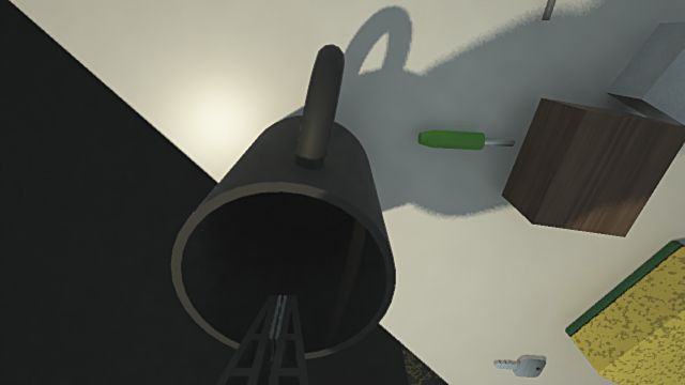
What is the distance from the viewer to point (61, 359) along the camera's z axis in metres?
0.365

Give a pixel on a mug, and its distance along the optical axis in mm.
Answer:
[292,231], 195 mm

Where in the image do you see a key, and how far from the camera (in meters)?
(523, 366), 0.256 meters

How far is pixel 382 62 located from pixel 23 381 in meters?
0.466

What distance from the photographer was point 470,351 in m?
0.253

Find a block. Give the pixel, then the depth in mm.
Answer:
[590, 167], 152 mm

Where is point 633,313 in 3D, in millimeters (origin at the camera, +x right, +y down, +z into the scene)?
(189, 79, 210)

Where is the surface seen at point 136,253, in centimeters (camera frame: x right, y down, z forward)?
(-33.4, 10.0, 52.2)

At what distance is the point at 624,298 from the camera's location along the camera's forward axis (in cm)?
21.8

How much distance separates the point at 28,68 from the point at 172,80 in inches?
26.09

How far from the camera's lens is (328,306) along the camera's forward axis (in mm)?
138

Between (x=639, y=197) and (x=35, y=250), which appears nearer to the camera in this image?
(x=639, y=197)

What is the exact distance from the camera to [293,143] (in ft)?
0.409

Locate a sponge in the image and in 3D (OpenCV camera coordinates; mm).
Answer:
(639,324), at (188, 84, 204)

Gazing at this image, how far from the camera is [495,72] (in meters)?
0.166

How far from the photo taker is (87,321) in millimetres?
409

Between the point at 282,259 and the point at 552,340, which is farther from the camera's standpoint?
the point at 552,340

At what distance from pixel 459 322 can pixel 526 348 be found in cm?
6.3

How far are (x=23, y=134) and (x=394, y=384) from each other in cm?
97.2

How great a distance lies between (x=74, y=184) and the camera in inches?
20.22

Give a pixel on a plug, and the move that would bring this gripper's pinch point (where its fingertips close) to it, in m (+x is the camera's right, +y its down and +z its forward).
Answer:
(459, 140), offset (0.084, -0.070, 0.052)

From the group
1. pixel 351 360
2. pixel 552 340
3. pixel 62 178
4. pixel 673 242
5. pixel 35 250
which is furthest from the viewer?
pixel 351 360
